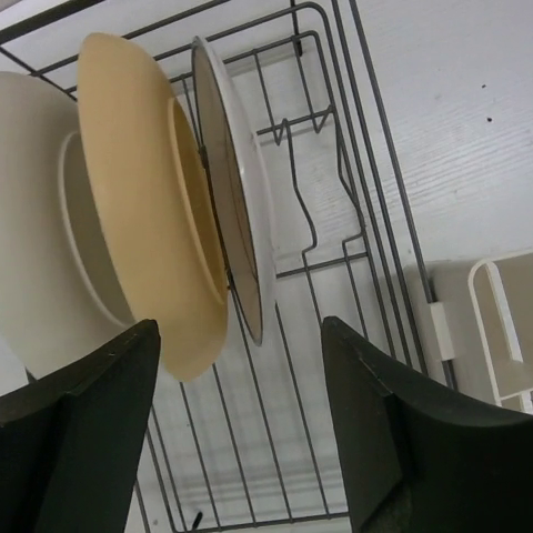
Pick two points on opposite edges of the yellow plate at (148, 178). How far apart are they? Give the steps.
Actual span ≈ 16.5 cm
Edge pixels: (112, 36), (196, 375)
Span in pixels = √((196 − 112)² + (375 − 36)²) = 349 px
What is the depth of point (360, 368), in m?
0.10
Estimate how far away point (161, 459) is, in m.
0.39
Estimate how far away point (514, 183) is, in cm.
31.8
